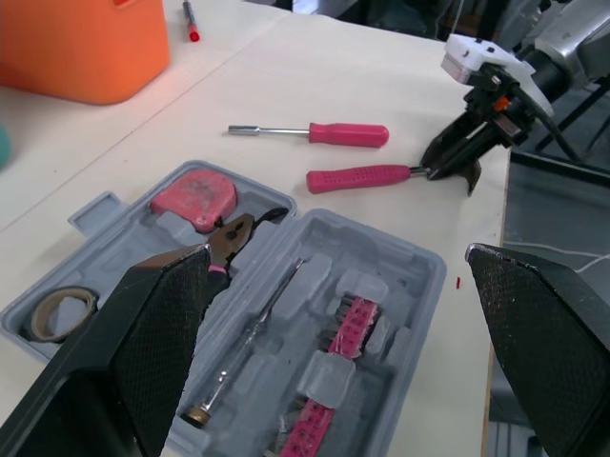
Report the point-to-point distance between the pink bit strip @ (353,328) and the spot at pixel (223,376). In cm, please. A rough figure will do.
About 9 cm
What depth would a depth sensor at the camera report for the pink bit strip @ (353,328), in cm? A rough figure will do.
About 25 cm
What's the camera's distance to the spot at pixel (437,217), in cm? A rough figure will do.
About 35 cm
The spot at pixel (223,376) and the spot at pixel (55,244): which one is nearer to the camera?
The spot at pixel (223,376)
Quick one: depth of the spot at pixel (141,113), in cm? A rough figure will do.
About 43 cm
